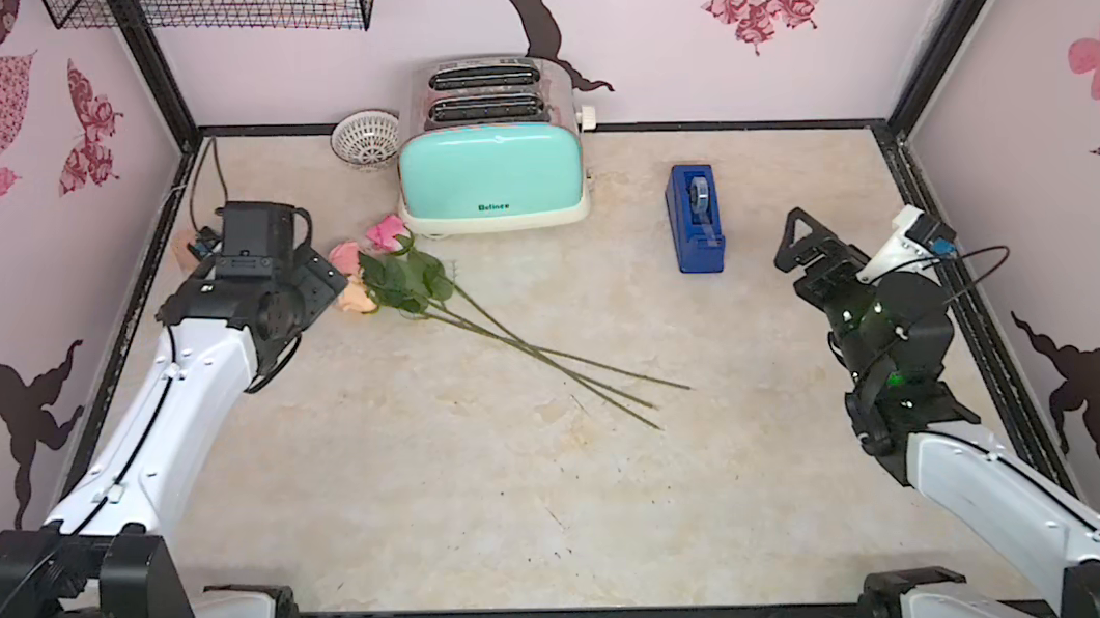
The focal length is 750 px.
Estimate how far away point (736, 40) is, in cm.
117.4
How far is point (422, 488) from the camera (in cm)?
87.1
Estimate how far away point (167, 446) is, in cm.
47.4
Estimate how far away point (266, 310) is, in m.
0.600
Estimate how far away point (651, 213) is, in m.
1.123
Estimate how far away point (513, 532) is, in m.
0.839
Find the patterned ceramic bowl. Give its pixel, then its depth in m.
(364, 137), 1.190 m
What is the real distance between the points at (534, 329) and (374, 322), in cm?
21.4
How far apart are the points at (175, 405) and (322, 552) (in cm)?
42.5
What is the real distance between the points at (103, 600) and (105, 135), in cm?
79.2
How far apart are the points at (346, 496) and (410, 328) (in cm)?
22.1
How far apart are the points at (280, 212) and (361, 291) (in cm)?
32.8
